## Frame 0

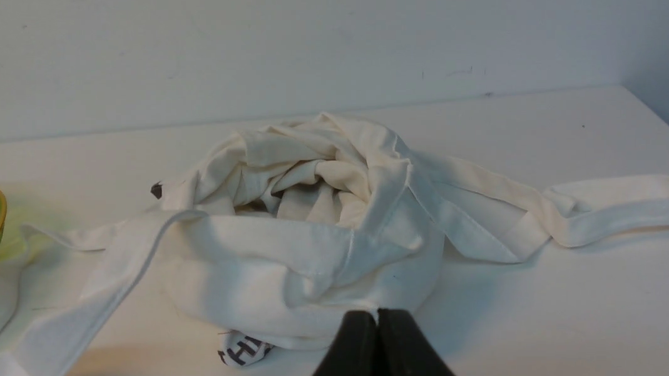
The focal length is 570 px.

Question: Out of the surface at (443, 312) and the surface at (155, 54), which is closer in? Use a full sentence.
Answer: In the comparison between the surface at (443, 312) and the surface at (155, 54), the closer to the camera is the surface at (443, 312).

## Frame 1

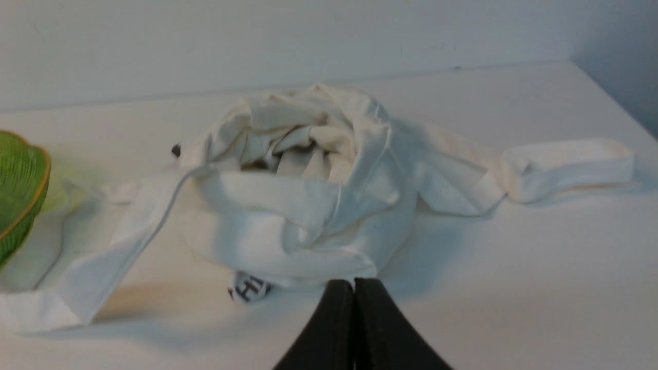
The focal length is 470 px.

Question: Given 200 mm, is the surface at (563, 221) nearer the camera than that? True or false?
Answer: False.

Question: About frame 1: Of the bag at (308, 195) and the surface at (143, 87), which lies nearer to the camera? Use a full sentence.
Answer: Between the bag at (308, 195) and the surface at (143, 87), the one that comes first in depth is the bag at (308, 195).

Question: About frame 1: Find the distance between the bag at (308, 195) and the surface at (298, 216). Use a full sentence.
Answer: The segment joining the bag at (308, 195) and the surface at (298, 216) has a length of 14 mm.

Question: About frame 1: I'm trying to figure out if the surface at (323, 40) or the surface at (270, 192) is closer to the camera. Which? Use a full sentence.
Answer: Weighing the surface at (323, 40) against the surface at (270, 192) for camera distance, the nearer is the surface at (270, 192).

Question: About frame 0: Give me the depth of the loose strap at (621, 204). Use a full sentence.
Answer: The loose strap at (621, 204) is at a depth of 371 mm.

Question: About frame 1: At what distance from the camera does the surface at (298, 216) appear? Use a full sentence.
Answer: The distance between the lens and the surface at (298, 216) is 279 mm.

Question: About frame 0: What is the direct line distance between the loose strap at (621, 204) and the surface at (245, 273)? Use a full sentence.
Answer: A string stretched from the loose strap at (621, 204) to the surface at (245, 273) would measure 252 mm.

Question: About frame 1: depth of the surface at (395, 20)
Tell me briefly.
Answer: The surface at (395, 20) sits 512 mm from the camera.

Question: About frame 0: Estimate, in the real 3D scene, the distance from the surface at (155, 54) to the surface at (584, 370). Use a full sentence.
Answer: The distance separating the surface at (155, 54) and the surface at (584, 370) is roughly 444 mm.

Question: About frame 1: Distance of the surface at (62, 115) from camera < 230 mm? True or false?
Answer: False.

